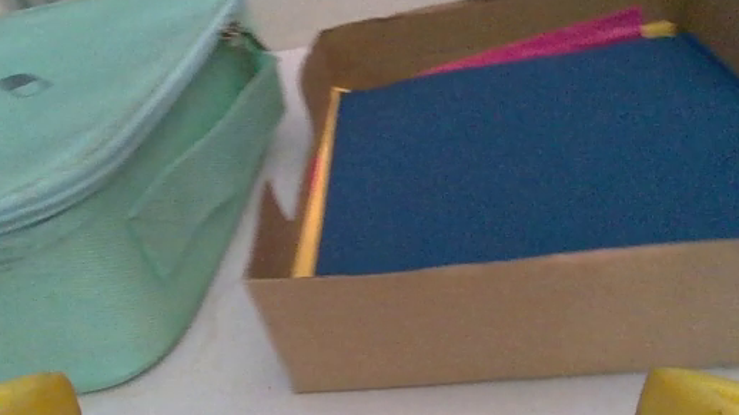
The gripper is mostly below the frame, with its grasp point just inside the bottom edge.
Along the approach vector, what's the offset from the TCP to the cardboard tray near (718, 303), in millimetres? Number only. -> 58
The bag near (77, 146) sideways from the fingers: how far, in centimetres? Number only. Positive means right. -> -9.6
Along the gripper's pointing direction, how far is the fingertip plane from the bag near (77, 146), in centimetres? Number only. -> 11.3
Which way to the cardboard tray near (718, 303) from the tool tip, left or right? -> right
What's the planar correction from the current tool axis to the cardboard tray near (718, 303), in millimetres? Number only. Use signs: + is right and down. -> [102, 24]
